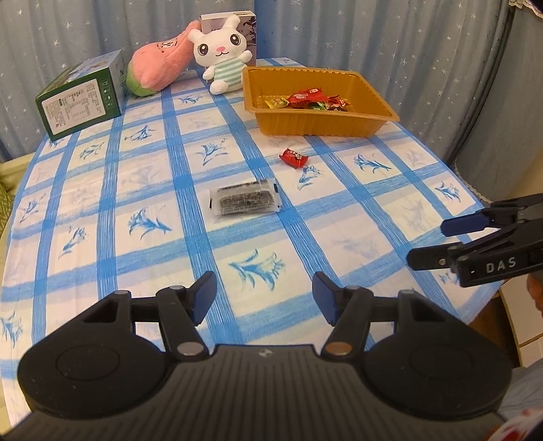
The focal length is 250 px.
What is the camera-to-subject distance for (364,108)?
47.8cm

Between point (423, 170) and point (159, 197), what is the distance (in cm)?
44.5

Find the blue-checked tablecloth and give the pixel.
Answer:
[142,189]

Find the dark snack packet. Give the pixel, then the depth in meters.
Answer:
(244,200), 0.308 meters

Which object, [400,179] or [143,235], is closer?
[143,235]

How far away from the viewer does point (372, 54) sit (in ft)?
2.572

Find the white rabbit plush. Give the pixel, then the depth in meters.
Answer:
(222, 57), 0.482 meters

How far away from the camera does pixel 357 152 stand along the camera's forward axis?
0.415 meters

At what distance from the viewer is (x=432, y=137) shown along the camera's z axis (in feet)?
3.603

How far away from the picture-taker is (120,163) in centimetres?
38.0

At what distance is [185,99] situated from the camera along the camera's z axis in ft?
1.733

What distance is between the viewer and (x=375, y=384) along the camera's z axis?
1.75 inches

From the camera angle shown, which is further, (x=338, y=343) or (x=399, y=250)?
(x=399, y=250)

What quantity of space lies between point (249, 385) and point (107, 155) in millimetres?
470

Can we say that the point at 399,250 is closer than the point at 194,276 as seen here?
No

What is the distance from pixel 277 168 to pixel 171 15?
28.45 inches

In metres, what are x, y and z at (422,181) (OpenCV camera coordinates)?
(0.269, -0.057, 0.372)

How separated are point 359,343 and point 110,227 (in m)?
0.335

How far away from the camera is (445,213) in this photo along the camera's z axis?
328mm

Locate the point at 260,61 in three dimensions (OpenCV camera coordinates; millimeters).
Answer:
(-15, -510, 734)
